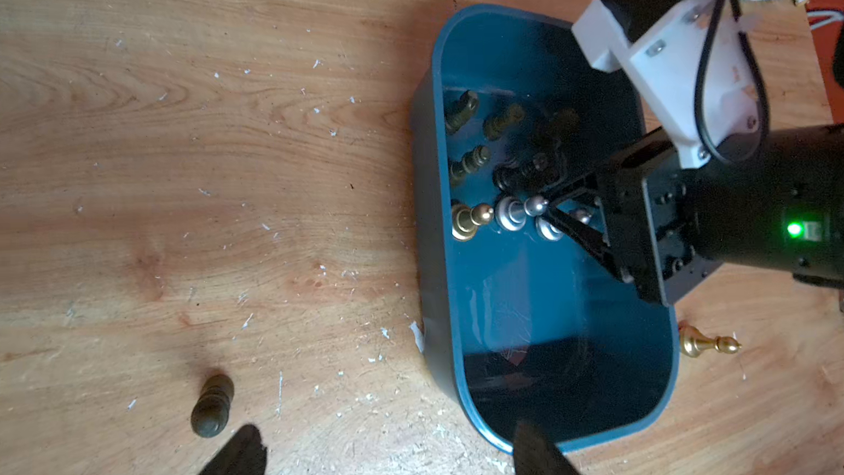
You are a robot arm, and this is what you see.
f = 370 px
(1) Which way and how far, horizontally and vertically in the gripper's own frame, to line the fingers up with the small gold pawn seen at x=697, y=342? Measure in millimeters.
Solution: Right 272 mm, down 134 mm
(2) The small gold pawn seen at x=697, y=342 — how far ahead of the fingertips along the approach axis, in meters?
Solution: Approximately 0.181 m
